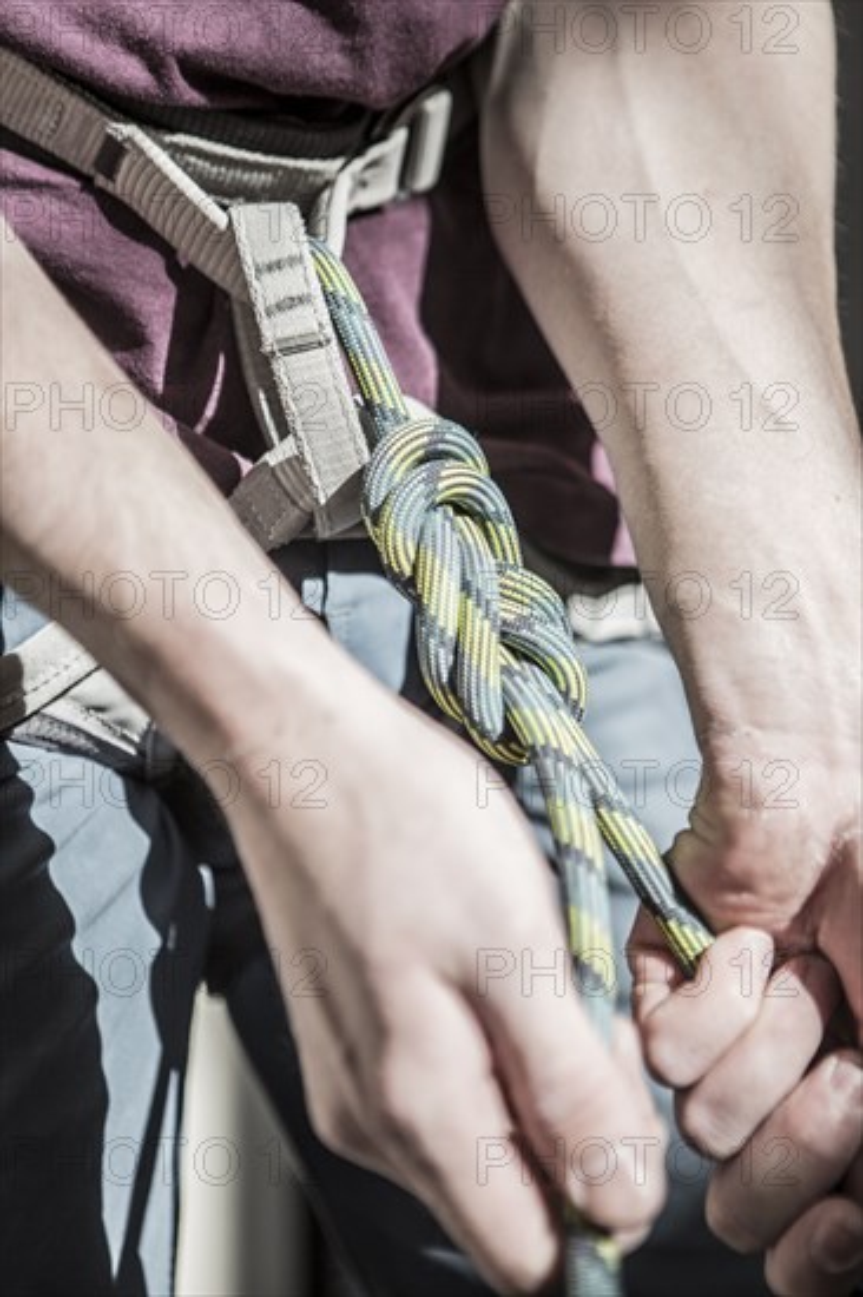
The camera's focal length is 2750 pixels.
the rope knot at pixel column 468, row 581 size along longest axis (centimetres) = 10.5
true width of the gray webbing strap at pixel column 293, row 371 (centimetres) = 2.9
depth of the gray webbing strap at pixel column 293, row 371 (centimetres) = 87.1
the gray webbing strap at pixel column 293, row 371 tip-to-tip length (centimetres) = 10.5
